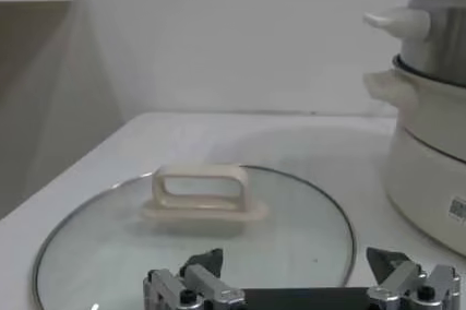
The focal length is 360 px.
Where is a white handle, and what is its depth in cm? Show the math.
Position in the image: (406, 22)
Opposite edges: (368, 24), (430, 24)
Size in the image = 430 − 368 = 62 px
Physical size ≈ 4.9 cm
Distance from the camera = focal length × physical size ÷ size in the image = 360 × 4.9 ÷ 62 = 28.5 cm
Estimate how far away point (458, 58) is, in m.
0.264
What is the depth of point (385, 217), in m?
0.375
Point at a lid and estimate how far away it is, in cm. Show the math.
Position in the image: (248, 211)
Opposite edges: (33, 286), (336, 203)
Size in the image = √((336 − 33)² + (286 − 203)²) = 314 px
Physical size ≈ 28.4 cm
Distance from the camera = focal length × physical size ÷ size in the image = 360 × 28.4 ÷ 314 = 32.6 cm
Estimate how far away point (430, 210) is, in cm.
32.1
